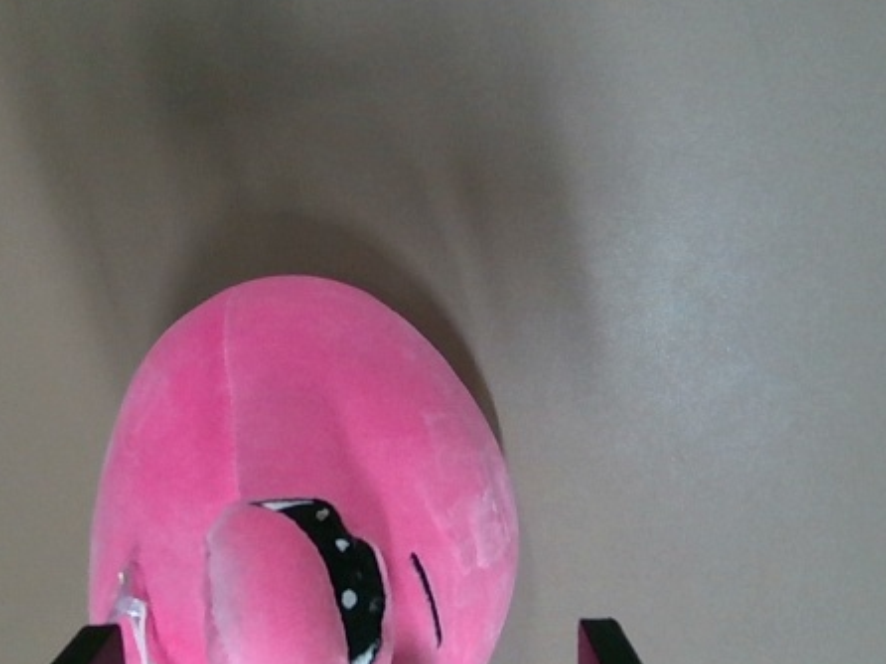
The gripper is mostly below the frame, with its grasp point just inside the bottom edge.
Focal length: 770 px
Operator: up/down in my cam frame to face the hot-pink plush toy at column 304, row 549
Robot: Up, toward the hot-pink plush toy at column 304, row 549.
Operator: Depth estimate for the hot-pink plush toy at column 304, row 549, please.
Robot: Roughly 17.5 cm.
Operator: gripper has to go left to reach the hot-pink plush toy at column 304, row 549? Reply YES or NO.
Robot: YES
